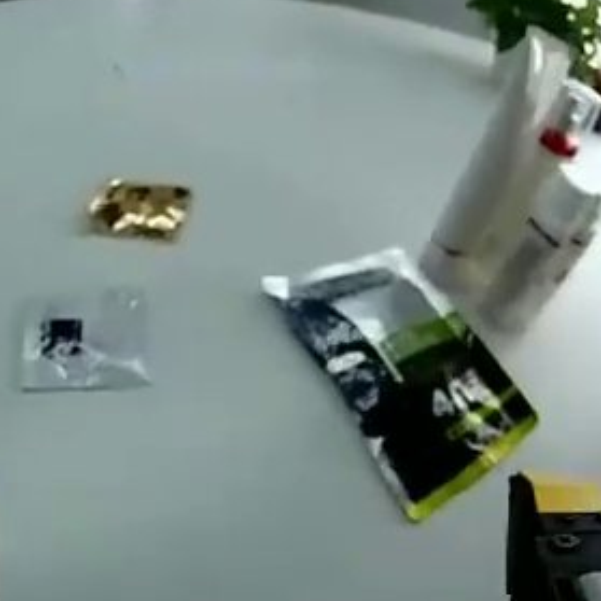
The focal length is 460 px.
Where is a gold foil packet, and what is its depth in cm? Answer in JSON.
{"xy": [130, 210], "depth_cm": 30.1}
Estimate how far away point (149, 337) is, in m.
0.233
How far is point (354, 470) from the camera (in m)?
0.198
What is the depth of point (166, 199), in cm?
31.5
